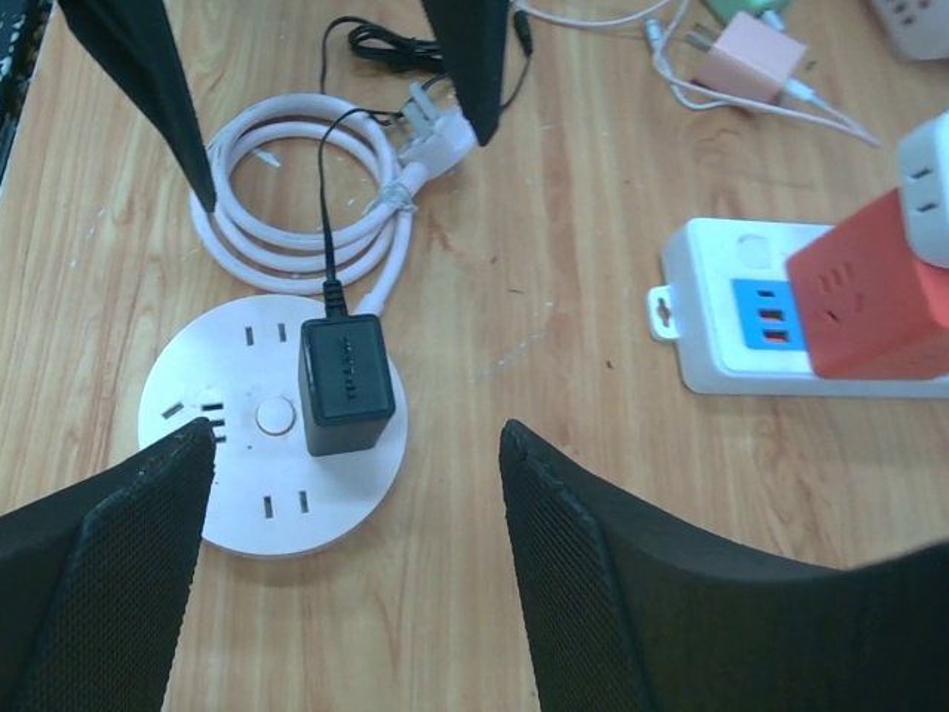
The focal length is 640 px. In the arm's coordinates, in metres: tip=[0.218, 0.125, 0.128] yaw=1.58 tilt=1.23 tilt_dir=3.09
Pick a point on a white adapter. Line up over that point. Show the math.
White adapter: at (291, 497)
Spot straight below the gripper: (323, 491)
Error right in the image ~ -0.011 m
Error up in the image ~ -0.003 m
Image right, in the arm's axes = (cos(yaw), sin(yaw)) = (cos(1.58), sin(1.58)) = (-0.009, 1.000)
Image up, in the arm's axes = (-sin(yaw), cos(yaw)) = (-1.000, -0.009)
Move = error right * image right + error up * image up = -0.011 * (-0.009, 1.000) + (-0.003) * (-1.000, -0.009) = (0.003, -0.011) m
Target = tip + move = (0.218, 0.125) + (0.003, -0.011) = (0.221, 0.114) m
Distance to move = sqrt(0.003**2 + (-0.011)**2) = 0.011 m
Already lined up (within 0.02 m)? 0.011 < 0.02, so yes
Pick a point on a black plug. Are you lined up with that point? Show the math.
Black plug: at (344, 367)
Spot straight below the gripper: (323, 491)
Error right in the image ~ 0.001 m
Error up in the image ~ 0.031 m
Image right, in the arm's axes = (cos(yaw), sin(yaw)) = (cos(1.58), sin(1.58)) = (-0.009, 1.000)
Image up, in the arm's axes = (-sin(yaw), cos(yaw)) = (-1.000, -0.009)
Move = error right * image right + error up * image up = 0.001 * (-0.009, 1.000) + 0.031 * (-1.000, -0.009) = (-0.031, 0.001) m
Target = tip + move = (0.218, 0.125) + (-0.031, 0.001) = (0.187, 0.126) m
Distance to move = sqrt((-0.031)**2 + 0.001**2) = 0.031 m
Lined up (within 0.02 m)? 0.031 >= 0.02, so no
